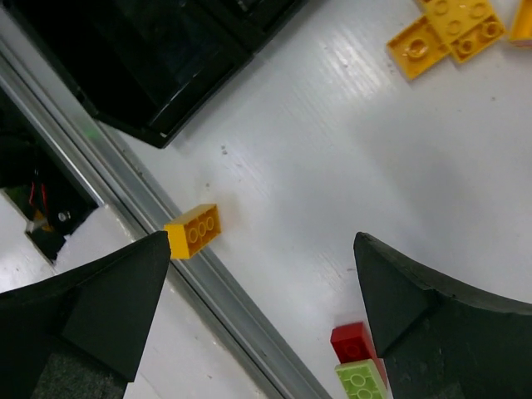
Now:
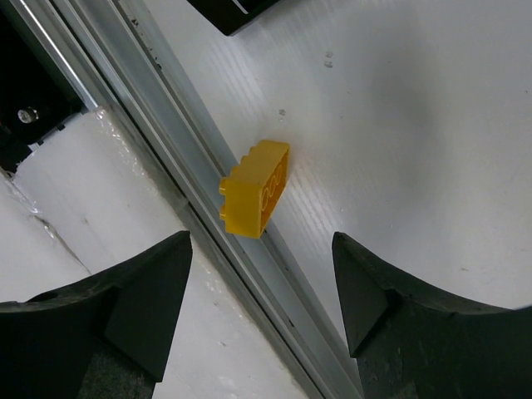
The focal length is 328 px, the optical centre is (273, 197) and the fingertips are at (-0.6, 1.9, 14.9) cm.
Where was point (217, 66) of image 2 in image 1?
[167, 166]
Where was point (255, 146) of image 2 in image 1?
[194, 208]
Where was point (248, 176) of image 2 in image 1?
[179, 221]
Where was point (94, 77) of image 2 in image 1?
[102, 186]
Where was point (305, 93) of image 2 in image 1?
[217, 171]
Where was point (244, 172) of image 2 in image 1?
[179, 219]
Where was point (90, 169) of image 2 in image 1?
[101, 245]
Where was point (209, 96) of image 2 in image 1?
[166, 184]
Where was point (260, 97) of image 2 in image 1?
[193, 179]
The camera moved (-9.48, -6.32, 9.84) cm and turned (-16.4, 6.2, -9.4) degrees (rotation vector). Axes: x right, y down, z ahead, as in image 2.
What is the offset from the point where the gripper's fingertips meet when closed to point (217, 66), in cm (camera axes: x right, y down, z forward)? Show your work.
Same point in image 1: (167, 166)
Lens distortion: small
Without the rotation = (167, 166) rotated by (16.4, -6.2, 9.4) degrees = (131, 39)
Parallax in x = 131 - 217 = -86 px
Pixels from centre = 131 - 273 = -142 px
Depth = (focal length · move right - pixels from centre · move ahead) / parallax = (328 · (-9.48) - (-142) · 9.84) / (-86) = (-3109.44 - (-1397.28)) / (-86) = -1712.16 / (-86) = 19.9 cm
Right of the camera = (x - centre x) · depth / focal length = (217 - 273) · 19.9 / 328 = -3.4 cm
Down from the camera = (y - centre y) · depth / focal length = (66 - 197) · 19.9 / 328 = -7.9 cm
Offset = (right, down, depth) - fingertips = (-3.4, -7.9, 19.9) - (-0.6, 1.9, 14.9) = (-2.8, -9.8, 5.0) cm
Would closing now pinch that exact spot? no
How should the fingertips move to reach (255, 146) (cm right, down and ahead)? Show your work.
Same point in image 1: (194, 208)
Lens distortion: small
Without the rotation = (194, 208) rotated by (16.4, -6.2, 9.4) degrees = (159, 94)
Parallax in x = 159 - 255 = -96 px
Pixels from centre = 159 - 273 = -114 px
Depth = (focal length · move right - pixels from centre · move ahead) / parallax = (328 · (-9.48) - (-114) · 9.84) / (-96) = (-3109.44 - (-1121.76)) / (-96) = -1987.68 / (-96) = 20.7 cm
Right of the camera = (x - centre x) · depth / focal length = (255 - 273) · 20.7 / 328 = -1.1 cm
Down from the camera = (y - centre y) · depth / focal length = (146 - 197) · 20.7 / 328 = -3.2 cm
Offset = (right, down, depth) - fingertips = (-1.1, -3.2, 20.7) - (-0.6, 1.9, 14.9) = (-0.5, -5.1, 5.8) cm
Would closing now pinch that exact spot? no
